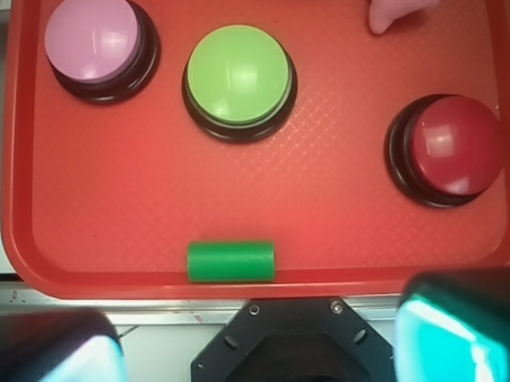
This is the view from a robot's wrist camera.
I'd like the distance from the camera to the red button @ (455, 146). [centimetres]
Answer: 25.5 centimetres
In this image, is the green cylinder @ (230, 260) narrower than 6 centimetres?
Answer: yes
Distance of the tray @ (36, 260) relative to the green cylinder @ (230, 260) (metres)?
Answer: 0.151 metres
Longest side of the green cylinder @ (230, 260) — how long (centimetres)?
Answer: 6.1 centimetres
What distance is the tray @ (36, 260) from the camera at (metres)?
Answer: 0.273 metres
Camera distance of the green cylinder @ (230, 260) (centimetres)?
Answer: 25.5 centimetres
